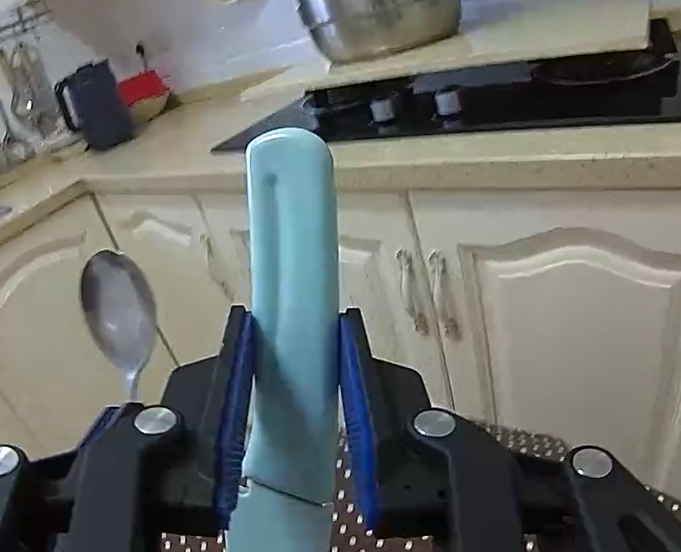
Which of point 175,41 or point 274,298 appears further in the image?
point 175,41

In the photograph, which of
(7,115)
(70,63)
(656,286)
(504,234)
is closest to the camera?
(656,286)

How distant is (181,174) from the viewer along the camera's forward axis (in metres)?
0.828

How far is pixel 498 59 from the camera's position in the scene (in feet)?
1.901

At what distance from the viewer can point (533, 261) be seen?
22.01 inches

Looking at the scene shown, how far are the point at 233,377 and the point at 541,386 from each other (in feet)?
2.127

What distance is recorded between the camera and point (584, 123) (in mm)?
506

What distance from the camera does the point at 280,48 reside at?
1.280 m

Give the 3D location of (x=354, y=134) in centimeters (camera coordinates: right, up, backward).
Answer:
(2.0, 19.8, -71.2)

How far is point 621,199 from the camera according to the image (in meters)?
0.457

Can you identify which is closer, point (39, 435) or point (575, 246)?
point (575, 246)

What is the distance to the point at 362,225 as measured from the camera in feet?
2.223

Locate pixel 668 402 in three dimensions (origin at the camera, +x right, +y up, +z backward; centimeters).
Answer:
(41.7, -17.6, -55.5)

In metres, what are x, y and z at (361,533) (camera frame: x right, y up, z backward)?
(0.016, -0.160, -0.292)

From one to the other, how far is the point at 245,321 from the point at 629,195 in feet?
1.502

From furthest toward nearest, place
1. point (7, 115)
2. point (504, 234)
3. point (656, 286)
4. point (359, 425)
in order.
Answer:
point (7, 115), point (504, 234), point (656, 286), point (359, 425)

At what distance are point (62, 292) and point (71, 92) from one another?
52.0cm

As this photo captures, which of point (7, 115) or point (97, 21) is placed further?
point (97, 21)

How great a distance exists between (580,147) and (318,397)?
17.80 inches

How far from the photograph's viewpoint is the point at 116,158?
1143 mm

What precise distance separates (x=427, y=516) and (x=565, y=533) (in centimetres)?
2.2

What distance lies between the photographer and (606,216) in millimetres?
477

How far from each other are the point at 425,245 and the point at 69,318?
85.6 centimetres
